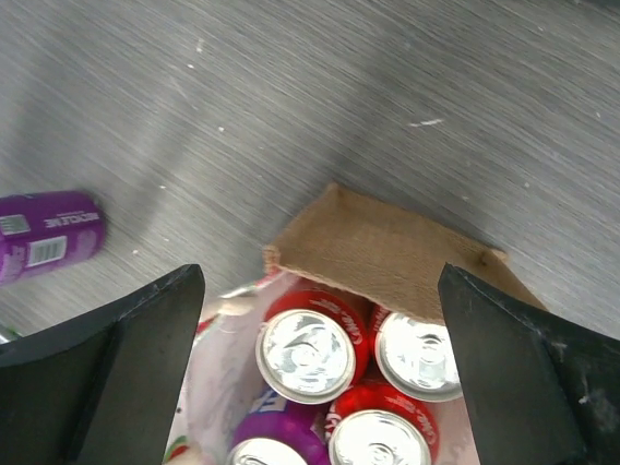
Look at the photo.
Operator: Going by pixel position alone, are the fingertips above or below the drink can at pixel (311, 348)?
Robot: In the 2D image, the fingertips are above the drink can at pixel (311, 348).
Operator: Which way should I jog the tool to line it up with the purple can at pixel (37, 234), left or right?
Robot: Left!
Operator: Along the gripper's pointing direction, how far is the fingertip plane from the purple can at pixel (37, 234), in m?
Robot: Approximately 0.108 metres.
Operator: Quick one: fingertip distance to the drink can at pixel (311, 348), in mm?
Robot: It's 95 millimetres.
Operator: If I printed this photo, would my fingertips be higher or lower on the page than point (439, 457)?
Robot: In the photo, the fingertips appear higher than point (439, 457).
